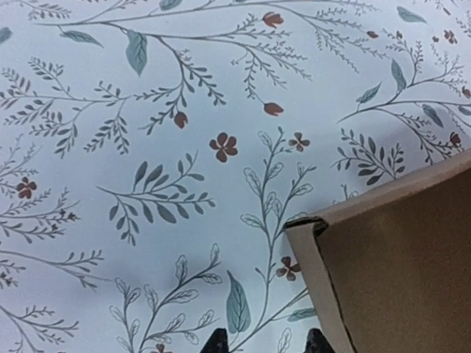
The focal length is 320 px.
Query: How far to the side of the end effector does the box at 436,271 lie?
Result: 4.4 inches right or so.
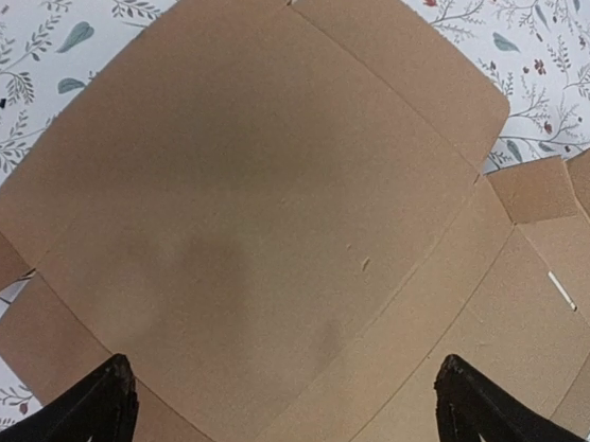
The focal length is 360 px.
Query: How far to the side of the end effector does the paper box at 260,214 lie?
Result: 0.6 inches left or so.
